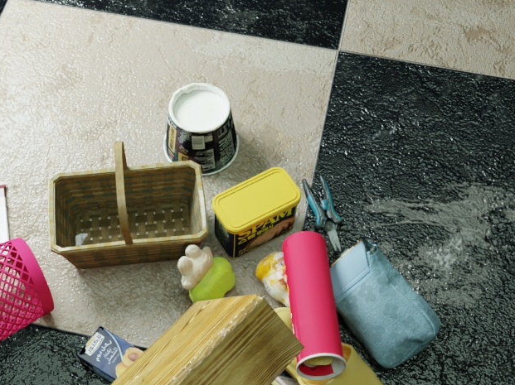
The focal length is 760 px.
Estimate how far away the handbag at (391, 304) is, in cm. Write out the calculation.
Edge pixels: (338, 256), (418, 352)
Physical size across the view: about 19.3 cm
Size in the image = sqrt((418 - 338)^2 + (352 - 256)^2) = 125 px
Distance = focal length * physical size / size in the image = 760 * 19.3 / 125 = 117.3 cm
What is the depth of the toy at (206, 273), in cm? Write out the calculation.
Edge pixels: (194, 244), (194, 302)
Physical size across the view: about 9.3 cm
Size in the image = 302 - 244 = 58 px
Distance = focal length * physical size / size in the image = 760 * 9.3 / 58 = 121.9 cm
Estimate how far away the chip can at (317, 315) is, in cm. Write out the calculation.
Edge pixels: (304, 230), (322, 379)
Physical size across the view: about 22.1 cm
Size in the image = sqrt((322 - 304)^2 + (379 - 230)^2) = 150 px
Distance = focal length * physical size / size in the image = 760 * 22.1 / 150 = 112.0 cm
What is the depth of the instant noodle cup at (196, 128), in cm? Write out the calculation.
Edge pixels: (202, 82), (202, 173)
Physical size across the view: about 15.8 cm
Size in the image = 173 - 82 = 91 px
Distance = focal length * physical size / size in the image = 760 * 15.8 / 91 = 132.0 cm
